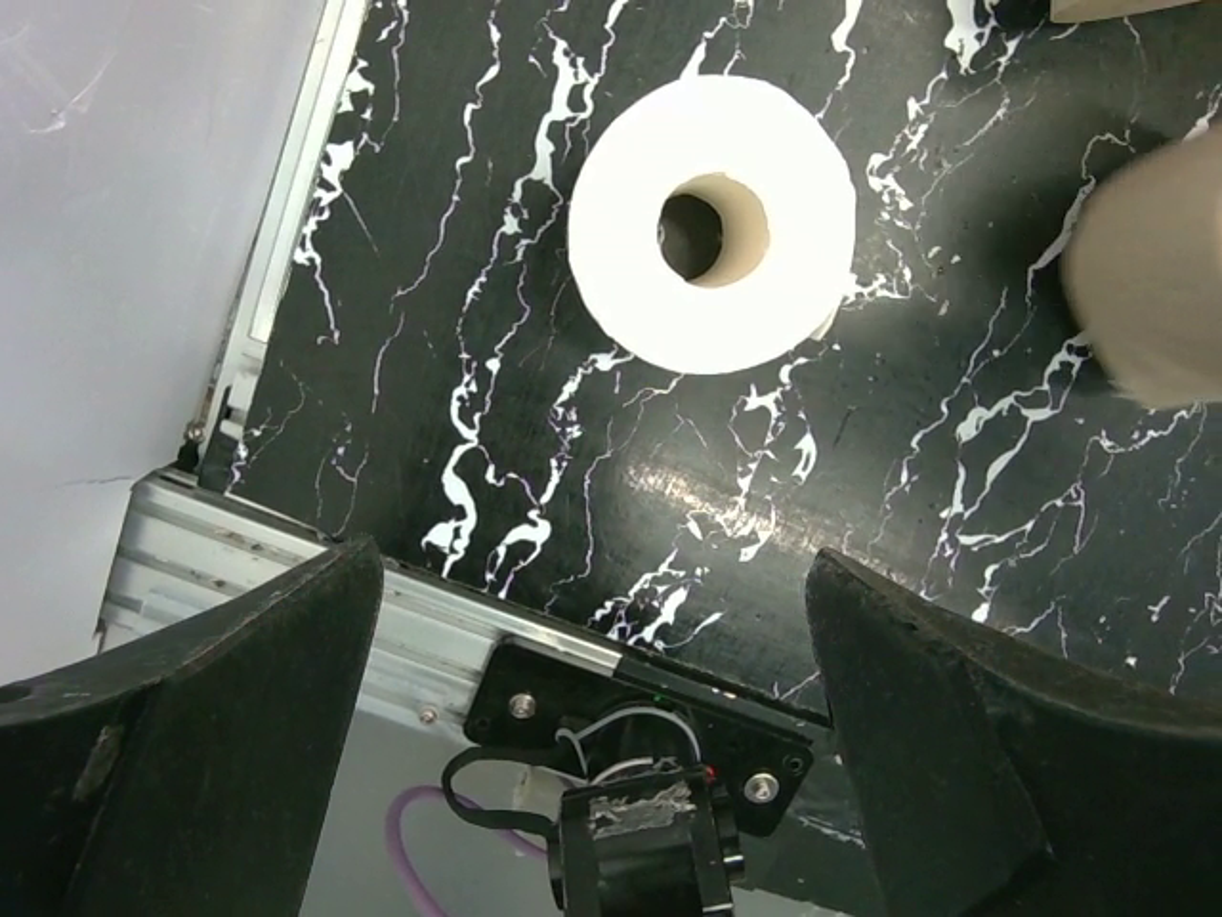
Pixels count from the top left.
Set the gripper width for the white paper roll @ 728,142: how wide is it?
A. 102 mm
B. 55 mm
A
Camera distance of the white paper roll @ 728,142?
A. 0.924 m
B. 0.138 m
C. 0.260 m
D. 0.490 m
C
